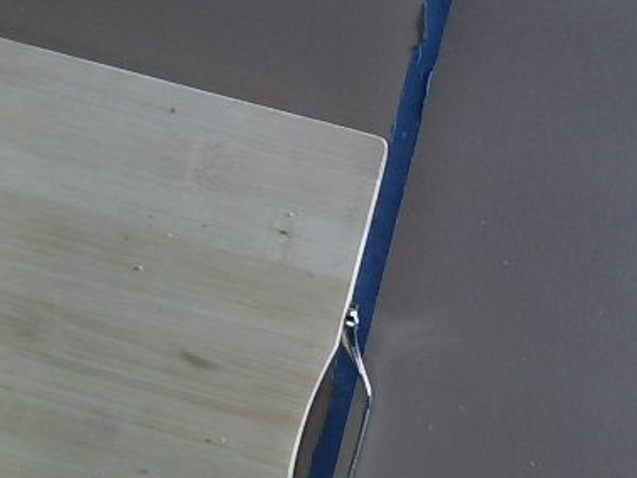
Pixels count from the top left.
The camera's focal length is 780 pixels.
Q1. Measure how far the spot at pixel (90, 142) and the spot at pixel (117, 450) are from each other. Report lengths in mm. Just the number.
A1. 119

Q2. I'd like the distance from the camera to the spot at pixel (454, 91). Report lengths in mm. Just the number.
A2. 303

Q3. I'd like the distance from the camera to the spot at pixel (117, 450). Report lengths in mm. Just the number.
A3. 305

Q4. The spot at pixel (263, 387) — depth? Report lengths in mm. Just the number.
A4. 300

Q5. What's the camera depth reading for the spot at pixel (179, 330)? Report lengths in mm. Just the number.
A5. 303

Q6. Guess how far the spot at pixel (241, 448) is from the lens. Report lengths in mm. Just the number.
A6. 301

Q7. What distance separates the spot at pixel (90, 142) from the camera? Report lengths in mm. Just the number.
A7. 306

